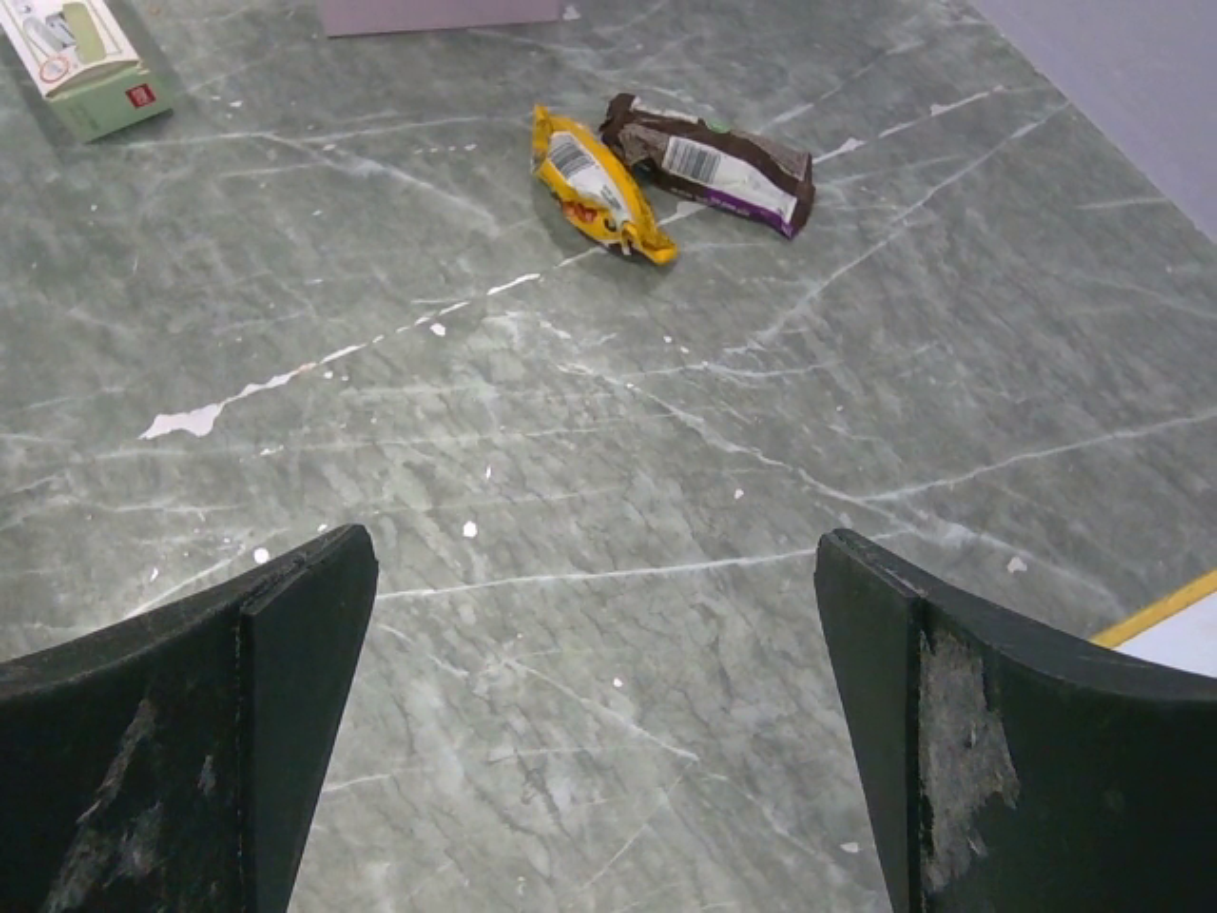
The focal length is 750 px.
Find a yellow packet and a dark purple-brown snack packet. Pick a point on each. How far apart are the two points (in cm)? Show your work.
Yellow packet: at (605, 204), depth ≈ 39.3 cm
Dark purple-brown snack packet: at (736, 172), depth ≈ 42.2 cm
Offset in the image plane ≈ 7.9 cm
Depth offset = 42.2 - 39.3 = 2.9 cm
Total distance = √(offset in the image plane² + depth offset²) = √(7.9² + 2.9²) = 8.4 cm
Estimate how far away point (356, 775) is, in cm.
30.8
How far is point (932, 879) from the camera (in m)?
0.097
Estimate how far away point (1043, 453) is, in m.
0.392
